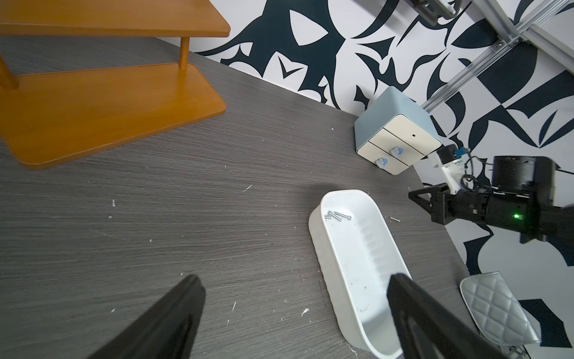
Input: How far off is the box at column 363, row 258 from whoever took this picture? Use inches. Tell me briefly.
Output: Roughly 16.7 inches from the viewpoint.
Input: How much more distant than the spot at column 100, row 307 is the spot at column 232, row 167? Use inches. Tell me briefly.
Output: The gap is 6.5 inches.
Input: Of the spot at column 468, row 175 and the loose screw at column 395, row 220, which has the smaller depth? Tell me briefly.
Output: the spot at column 468, row 175
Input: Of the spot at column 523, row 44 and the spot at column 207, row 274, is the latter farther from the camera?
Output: no
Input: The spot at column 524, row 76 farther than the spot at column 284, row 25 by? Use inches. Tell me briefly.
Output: Looks like 3.9 inches.
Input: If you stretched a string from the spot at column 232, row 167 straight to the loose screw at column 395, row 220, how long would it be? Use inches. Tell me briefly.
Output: I get 17.7 inches.
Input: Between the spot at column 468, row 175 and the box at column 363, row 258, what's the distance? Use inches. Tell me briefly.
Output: 10.0 inches
